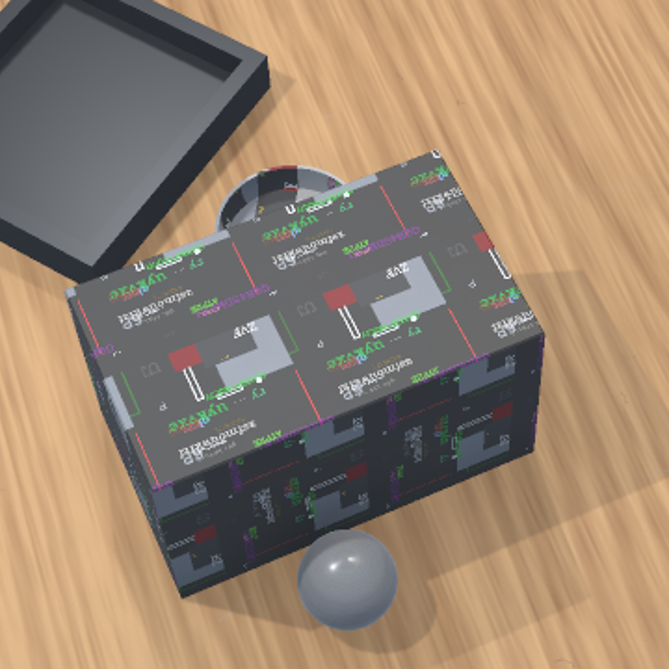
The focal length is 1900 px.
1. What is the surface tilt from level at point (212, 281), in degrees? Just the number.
0
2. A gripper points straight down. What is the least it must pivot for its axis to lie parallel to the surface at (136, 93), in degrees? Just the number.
90
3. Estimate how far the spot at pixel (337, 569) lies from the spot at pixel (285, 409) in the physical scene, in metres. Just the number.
0.072
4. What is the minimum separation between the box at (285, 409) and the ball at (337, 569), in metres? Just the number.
0.009
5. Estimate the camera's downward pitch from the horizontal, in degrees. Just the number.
59
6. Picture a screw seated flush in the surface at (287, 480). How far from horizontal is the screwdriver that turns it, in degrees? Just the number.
0
